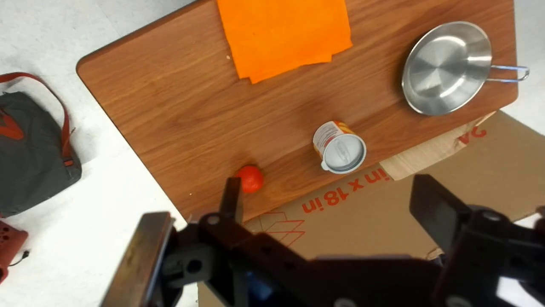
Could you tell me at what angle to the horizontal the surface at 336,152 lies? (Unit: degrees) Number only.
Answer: 3
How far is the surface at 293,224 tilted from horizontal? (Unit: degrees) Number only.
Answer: 75
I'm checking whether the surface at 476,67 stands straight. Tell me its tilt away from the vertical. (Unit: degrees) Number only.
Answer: 62
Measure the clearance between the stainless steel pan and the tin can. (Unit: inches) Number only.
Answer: 4.0
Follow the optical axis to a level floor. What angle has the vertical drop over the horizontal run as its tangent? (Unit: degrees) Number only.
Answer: 62
